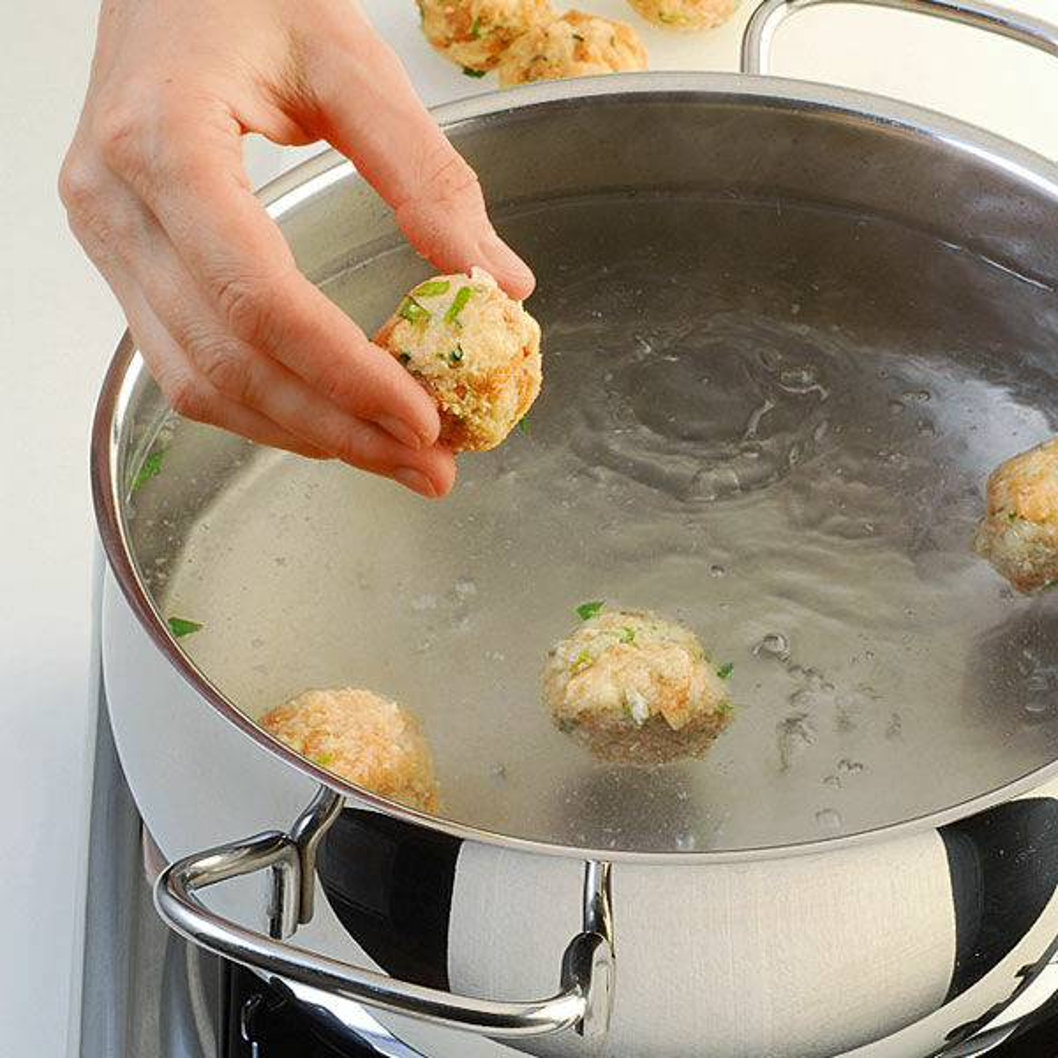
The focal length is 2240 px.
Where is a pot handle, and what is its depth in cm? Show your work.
Position in the image: (374, 986)
Opposite edges: (156, 884), (610, 1000)
Span in the image = sqrt((610 - 156)^2 + (1000 - 884)^2) = 469 px
True span ≈ 9.8 cm
Distance from the camera = focal length * true span / span in the image = 2240 * 9.8 / 469 = 46.8 cm
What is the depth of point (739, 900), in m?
0.467
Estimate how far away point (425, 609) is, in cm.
64.7
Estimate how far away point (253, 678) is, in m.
0.629
